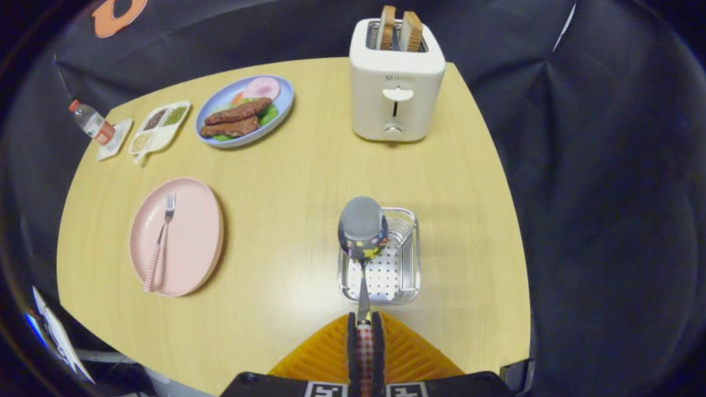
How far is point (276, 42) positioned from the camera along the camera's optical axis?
0.546 meters

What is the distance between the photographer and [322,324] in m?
0.280

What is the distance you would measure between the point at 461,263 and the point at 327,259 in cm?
18.5

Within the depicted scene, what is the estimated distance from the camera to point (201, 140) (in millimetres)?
393

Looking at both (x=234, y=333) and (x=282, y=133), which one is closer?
(x=234, y=333)

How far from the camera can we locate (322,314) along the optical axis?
0.940 feet

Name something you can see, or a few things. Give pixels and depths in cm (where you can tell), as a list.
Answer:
- round pink plate [194, 233]: 33.7 cm
- fork [161, 241]: 32.8 cm
- checked-handled spoon [362, 229]
- wooden desk [287, 177]: 38.9 cm

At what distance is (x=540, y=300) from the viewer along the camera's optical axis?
2.367ft

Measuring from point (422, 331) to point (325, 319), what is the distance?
126 mm

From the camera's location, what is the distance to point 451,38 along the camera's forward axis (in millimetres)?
535

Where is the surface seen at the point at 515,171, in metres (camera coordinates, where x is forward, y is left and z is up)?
(0.853, -0.648, 0.131)

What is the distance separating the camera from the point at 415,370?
0.240 ft

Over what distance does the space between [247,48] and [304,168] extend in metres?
0.521

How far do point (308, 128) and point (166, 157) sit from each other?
32.0 cm

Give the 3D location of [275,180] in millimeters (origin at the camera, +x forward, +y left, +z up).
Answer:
(387, 124, 32)

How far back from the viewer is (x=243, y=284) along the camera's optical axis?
0.306 metres

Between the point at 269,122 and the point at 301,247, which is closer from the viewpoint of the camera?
the point at 301,247

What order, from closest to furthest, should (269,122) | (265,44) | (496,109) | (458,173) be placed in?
(458,173), (269,122), (265,44), (496,109)
